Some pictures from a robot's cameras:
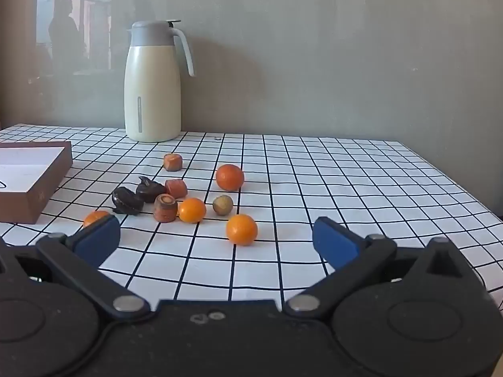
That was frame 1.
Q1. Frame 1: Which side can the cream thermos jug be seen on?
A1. left

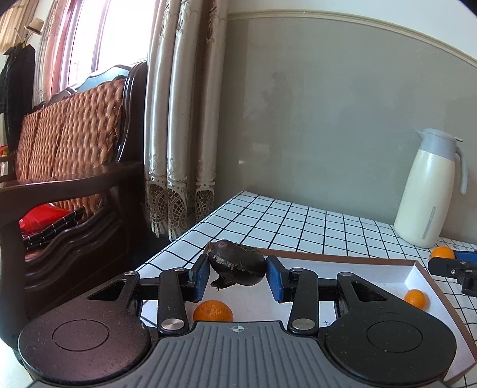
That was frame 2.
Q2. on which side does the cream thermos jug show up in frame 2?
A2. right

